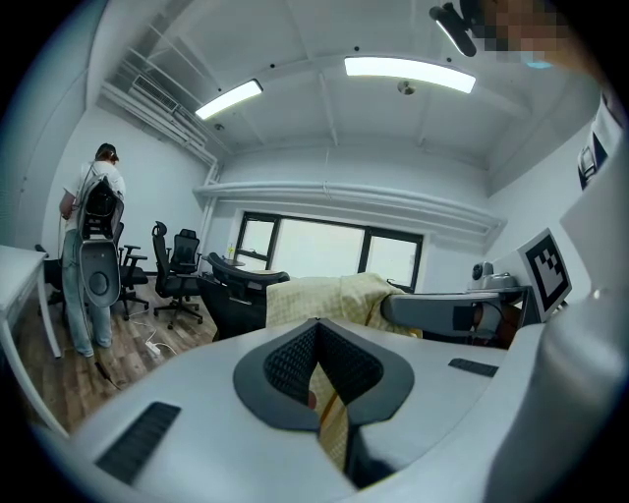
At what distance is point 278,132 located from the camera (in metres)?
2.65

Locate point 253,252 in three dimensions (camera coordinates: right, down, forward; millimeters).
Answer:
(-1428, 96, 3267)

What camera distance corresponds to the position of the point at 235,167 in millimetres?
3235

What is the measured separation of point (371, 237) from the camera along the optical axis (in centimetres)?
259.6

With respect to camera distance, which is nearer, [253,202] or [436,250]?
[436,250]

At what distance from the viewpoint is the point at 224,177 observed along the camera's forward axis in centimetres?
329.8

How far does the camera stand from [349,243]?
270.0cm

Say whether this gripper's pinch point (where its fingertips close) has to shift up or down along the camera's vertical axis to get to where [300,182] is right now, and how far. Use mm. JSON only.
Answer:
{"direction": "up", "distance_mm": 1043}

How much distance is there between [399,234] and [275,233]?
2.45 meters

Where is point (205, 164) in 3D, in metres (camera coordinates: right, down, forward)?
(-2.799, -2.166, 2.999)

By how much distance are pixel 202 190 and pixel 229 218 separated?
0.92 m

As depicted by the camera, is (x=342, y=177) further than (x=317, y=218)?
No

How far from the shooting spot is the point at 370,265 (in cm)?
255.9

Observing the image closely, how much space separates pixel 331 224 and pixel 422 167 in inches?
77.13

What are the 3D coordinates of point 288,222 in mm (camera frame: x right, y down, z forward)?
(-571, -564, 3115)

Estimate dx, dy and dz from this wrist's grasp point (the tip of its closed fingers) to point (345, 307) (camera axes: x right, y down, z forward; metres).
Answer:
(0.022, 0.006, 0.032)

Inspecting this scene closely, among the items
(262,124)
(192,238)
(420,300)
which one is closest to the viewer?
(420,300)

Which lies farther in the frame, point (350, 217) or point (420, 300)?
point (350, 217)

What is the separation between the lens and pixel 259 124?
244.1cm

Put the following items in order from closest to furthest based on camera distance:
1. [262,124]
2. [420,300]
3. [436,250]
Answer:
[420,300] < [436,250] < [262,124]

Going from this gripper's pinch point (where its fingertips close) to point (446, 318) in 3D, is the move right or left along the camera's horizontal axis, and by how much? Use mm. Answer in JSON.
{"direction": "right", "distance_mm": 104}

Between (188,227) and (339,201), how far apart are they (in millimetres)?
3563

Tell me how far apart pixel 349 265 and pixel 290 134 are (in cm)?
298.2

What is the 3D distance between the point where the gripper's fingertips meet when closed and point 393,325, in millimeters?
79

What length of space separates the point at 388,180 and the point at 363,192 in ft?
2.54

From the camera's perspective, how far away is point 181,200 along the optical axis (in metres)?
2.66

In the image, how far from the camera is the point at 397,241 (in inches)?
97.28
